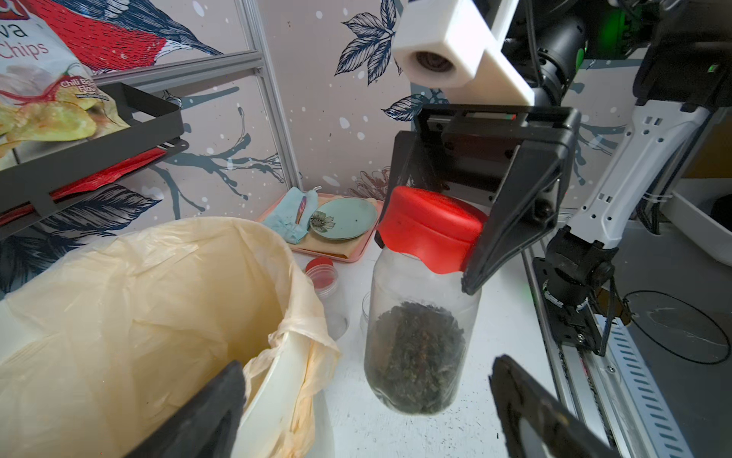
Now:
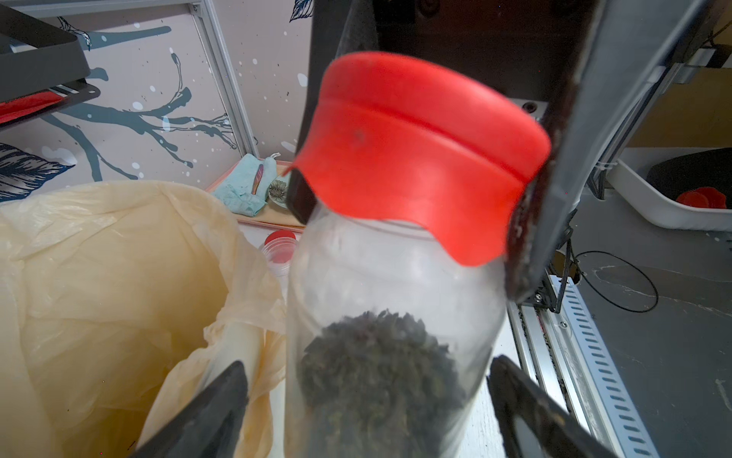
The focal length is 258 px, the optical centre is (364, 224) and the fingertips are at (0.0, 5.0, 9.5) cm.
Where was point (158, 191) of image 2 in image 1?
[232, 225]
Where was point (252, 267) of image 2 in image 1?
[303, 290]
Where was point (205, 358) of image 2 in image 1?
[271, 356]
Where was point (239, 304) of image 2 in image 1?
[295, 318]
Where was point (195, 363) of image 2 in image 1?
[264, 359]
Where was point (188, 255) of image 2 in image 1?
[248, 277]
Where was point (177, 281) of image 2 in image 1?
[237, 298]
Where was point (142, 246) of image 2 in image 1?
[214, 268]
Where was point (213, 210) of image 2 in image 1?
[273, 242]
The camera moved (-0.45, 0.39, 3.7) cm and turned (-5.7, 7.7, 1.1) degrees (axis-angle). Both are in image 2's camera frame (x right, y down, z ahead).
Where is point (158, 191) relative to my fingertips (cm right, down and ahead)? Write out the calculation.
In image 1: (232, 225)
Lens distortion: small
Corrected for the turn = (232, 225) rotated by (5.7, -7.7, -1.1) degrees = (184, 201)
Shift in x = 184 - 158 = 26 px
Pixels from centre = 184 - 364 = -180 px
Depth = (focal length * move right - pixels from centre * move ahead) / shift = (258 * (-0.45) - (-180) * 3.7) / 26 = (-116.1 - (-666)) / 26 = 549.9 / 26 = 21.1 cm
Right of the camera: about -16.8 cm
Down from the camera: about -2.5 cm
From the fingertips = (right, down, depth) - fingertips = (-16.8, -2.5, 21.1) - (0.0, 5.0, 9.5) = (-16.8, -7.5, 11.6) cm
Between the fingers? no
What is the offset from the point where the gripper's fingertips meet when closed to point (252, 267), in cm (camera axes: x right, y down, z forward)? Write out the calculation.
In image 1: (303, 290)
Lens distortion: small
Corrected for the turn = (303, 290) rotated by (5.7, -7.7, -1.1) degrees = (268, 267)
Shift in x = 268 - 252 = 16 px
Pixels from centre = 268 - 364 = -96 px
Depth = (focal length * move right - pixels from centre * move ahead) / shift = (258 * (-0.45) - (-96) * 3.7) / 16 = (-116.1 - (-355.2)) / 16 = 239.1 / 16 = 14.9 cm
Right of the camera = (x - centre x) * depth / focal length = (252 - 364) * 14.9 / 258 = -6.5 cm
Down from the camera = (y - centre y) * depth / focal length = (267 - 224) * 14.9 / 258 = 2.5 cm
From the fingertips = (right, down, depth) - fingertips = (-6.5, 2.5, 14.9) - (0.0, 5.0, 9.5) = (-6.5, -2.5, 5.4) cm
Between the fingers? no
